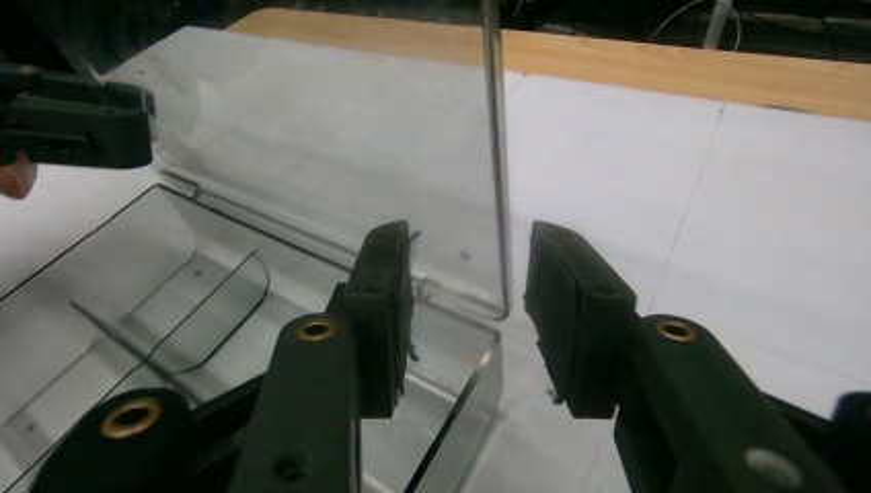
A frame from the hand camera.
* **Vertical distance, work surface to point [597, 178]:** 0.000 m
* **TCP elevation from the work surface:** 0.070 m
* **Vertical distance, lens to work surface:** 0.159 m
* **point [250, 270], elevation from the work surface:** 0.021 m
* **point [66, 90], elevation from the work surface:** 0.091 m
